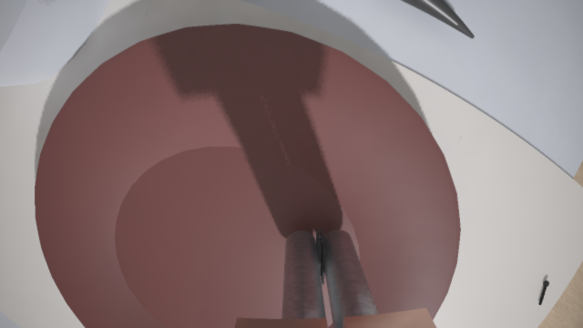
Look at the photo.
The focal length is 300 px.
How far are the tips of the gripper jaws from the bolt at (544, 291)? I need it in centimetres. 19.2 cm
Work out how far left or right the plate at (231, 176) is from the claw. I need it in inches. Left: 1.4 in
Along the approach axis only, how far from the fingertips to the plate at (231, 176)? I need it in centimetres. 0.5 cm
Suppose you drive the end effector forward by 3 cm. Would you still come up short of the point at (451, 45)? Nope
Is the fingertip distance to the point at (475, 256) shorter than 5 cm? Nope
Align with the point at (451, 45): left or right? Right
